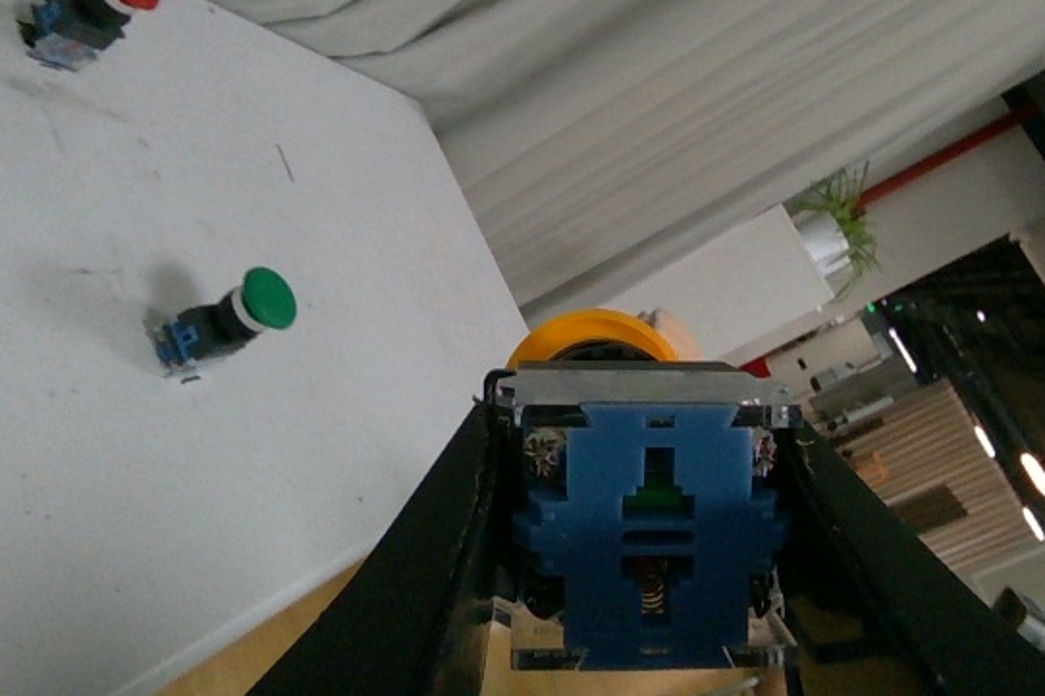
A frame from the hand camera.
I'm about to grab the round cap at <270, 301>. How wide is it (inches)?
Maybe 1.5 inches.
